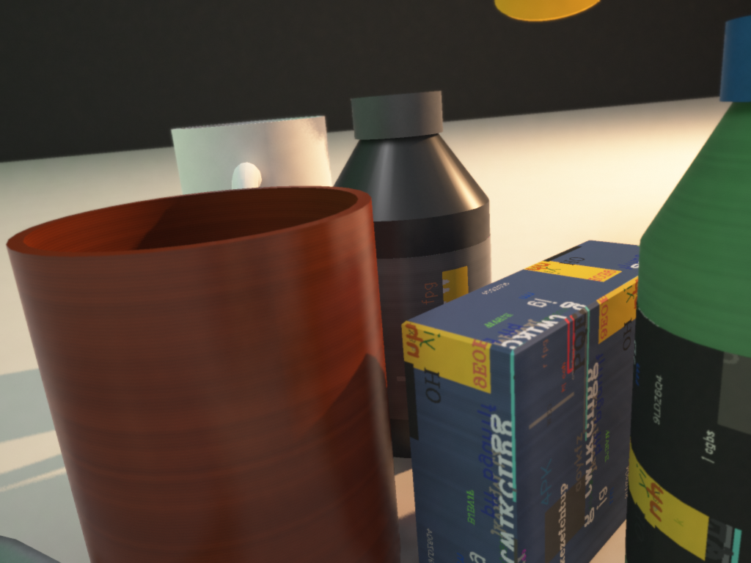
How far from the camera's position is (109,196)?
3.355ft

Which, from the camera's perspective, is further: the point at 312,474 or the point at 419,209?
the point at 419,209

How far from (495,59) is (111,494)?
3.00 meters

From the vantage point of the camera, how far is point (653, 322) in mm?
109

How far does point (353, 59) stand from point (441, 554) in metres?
2.80

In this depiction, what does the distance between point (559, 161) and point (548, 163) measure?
0.094 feet

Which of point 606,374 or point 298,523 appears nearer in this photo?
point 298,523

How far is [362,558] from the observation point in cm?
13.4

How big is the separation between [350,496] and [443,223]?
0.09 m

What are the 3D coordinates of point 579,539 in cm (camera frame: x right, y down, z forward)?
(5.0, 6.3, 14.6)

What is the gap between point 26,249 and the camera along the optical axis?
0.11 meters

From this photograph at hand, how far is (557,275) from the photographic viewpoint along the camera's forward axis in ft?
0.51

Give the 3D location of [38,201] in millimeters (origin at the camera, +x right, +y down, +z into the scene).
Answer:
(-591, -141, 1047)

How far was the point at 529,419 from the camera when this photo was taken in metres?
0.12

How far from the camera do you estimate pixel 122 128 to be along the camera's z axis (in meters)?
2.63

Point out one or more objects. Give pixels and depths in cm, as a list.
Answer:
- mug [218, 375]: 10.6 cm

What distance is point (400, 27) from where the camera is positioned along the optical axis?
8.926 ft
